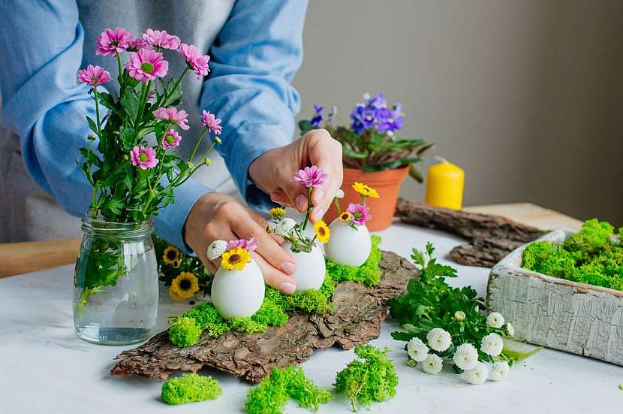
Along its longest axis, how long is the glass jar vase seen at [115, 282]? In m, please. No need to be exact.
0.1 metres.
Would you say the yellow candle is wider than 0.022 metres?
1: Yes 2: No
1
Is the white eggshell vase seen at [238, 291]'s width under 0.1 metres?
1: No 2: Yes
2
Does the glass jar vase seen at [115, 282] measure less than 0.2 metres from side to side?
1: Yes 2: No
1
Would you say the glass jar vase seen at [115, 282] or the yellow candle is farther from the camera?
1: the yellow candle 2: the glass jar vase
1
